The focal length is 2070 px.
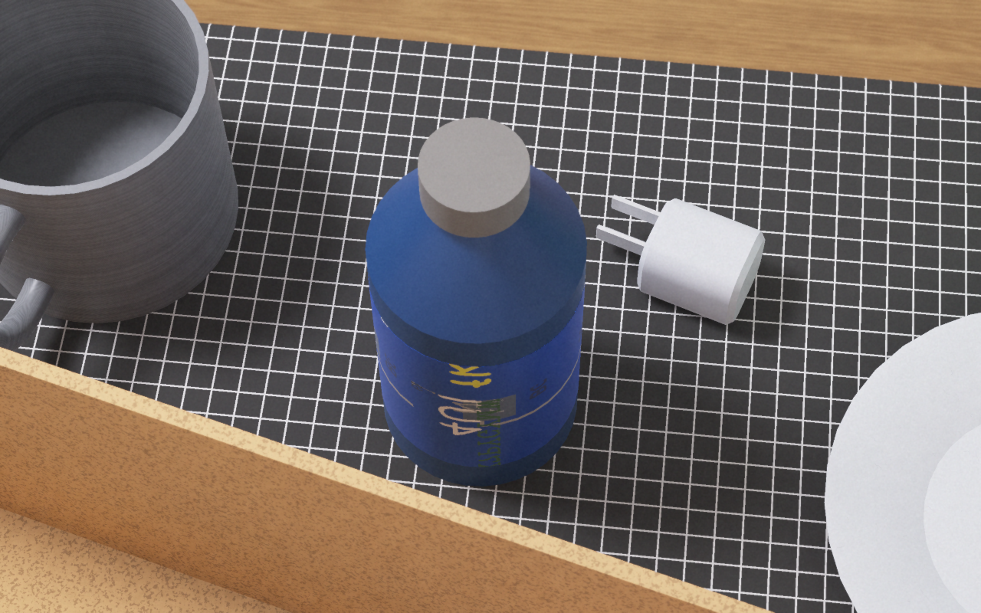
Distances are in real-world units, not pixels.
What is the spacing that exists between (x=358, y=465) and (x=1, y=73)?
6.99 inches

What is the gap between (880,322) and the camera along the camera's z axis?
0.685 meters

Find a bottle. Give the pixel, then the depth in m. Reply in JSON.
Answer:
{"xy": [477, 306], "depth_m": 0.567}

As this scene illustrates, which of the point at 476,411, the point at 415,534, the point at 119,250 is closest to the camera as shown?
the point at 415,534

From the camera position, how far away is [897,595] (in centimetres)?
62.6

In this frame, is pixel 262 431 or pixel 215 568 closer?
pixel 215 568

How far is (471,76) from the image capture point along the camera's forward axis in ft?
2.410

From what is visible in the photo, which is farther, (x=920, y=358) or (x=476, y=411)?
(x=920, y=358)

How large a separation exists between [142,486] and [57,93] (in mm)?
185

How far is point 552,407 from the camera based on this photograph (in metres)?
0.629

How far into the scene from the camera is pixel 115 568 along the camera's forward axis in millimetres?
642

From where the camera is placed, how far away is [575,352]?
619 millimetres

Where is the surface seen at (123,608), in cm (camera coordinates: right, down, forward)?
(-11.3, 9.3, 63.6)

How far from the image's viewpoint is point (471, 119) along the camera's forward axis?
558mm

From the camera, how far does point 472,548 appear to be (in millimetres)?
533

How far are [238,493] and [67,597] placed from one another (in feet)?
0.346

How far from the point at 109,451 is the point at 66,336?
123 millimetres

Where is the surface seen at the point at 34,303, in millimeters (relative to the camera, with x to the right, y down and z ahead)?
(-146, -1, 665)
